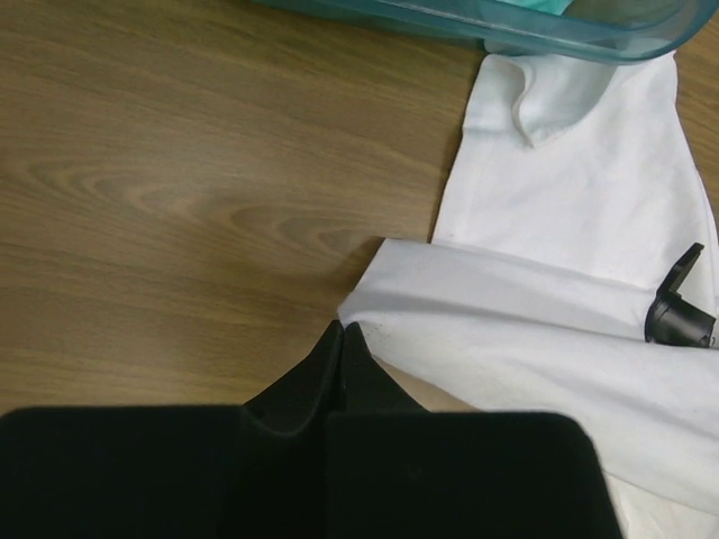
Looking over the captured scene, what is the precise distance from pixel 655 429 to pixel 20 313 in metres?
0.41

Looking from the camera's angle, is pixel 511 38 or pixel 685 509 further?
pixel 685 509

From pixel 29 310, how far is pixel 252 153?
0.445 ft

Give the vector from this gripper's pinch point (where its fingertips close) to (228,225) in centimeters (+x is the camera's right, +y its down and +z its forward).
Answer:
(-6.6, -4.6, 8.9)

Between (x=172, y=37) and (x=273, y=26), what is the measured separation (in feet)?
0.17

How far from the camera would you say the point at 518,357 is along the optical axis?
28.0 cm

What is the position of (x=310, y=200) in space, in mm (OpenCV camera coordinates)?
(-29, -42, 250)

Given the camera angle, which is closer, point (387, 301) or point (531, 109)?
point (387, 301)

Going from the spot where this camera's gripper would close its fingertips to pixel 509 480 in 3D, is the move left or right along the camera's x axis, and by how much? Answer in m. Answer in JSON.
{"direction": "right", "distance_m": 0.016}

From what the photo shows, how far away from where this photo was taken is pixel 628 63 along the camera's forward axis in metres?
0.21

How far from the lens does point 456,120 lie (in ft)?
0.89

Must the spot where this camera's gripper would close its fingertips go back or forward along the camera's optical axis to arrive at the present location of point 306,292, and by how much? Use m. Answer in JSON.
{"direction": "forward", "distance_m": 0.107}

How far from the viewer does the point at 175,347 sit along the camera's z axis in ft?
0.78

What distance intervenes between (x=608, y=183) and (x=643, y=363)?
132 mm

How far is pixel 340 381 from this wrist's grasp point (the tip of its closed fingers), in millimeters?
54

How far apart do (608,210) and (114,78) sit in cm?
32.0

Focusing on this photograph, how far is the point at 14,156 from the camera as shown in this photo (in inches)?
8.09

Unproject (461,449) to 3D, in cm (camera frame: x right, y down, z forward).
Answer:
(0.7, 1.2, 3.1)

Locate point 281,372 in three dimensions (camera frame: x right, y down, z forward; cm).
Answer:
(-4.7, 5.7, 25.7)

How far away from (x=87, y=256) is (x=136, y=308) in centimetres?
3.5

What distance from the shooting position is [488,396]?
0.29 meters

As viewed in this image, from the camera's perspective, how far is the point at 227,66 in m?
0.23

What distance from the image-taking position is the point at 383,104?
25.7 cm

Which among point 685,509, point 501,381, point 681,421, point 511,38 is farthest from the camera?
point 685,509

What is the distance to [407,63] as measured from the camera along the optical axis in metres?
0.26

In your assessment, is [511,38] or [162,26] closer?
[511,38]

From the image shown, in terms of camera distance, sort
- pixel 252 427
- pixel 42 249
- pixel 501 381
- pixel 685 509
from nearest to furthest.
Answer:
pixel 252 427, pixel 42 249, pixel 501 381, pixel 685 509
